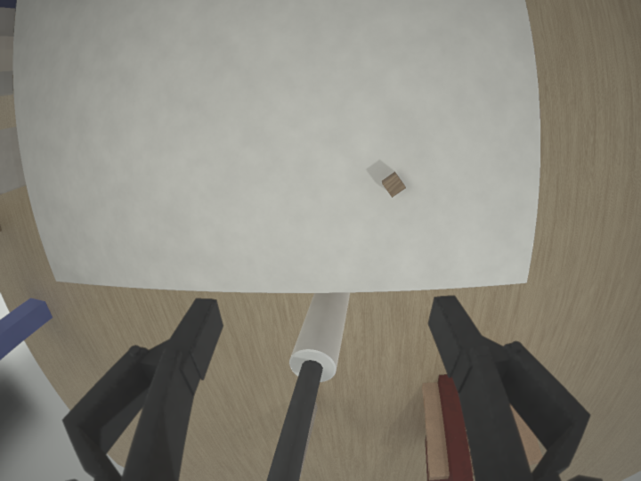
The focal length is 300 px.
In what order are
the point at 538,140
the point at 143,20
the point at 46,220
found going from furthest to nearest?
1. the point at 46,220
2. the point at 143,20
3. the point at 538,140

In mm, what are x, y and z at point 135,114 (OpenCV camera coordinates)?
(-323, -220, 432)

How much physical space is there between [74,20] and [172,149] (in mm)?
429

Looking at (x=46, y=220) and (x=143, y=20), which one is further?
(x=46, y=220)

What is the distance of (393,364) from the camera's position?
1.431 metres

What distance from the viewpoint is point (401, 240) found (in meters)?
0.437

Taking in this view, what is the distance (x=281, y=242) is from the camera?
473 mm

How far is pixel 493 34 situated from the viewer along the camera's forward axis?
302mm

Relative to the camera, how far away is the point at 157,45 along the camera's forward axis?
15.02 inches

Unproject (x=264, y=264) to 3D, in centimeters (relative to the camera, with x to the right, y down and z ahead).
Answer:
(-9.1, 4.0, 49.3)

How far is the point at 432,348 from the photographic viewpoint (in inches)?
53.43

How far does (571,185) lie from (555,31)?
2.121 ft

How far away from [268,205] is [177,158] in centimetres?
17.6

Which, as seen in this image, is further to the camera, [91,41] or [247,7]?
[91,41]

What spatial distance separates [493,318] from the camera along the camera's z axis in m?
1.242

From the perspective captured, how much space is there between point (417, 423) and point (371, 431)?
0.300 metres

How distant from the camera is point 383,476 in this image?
191.8 cm
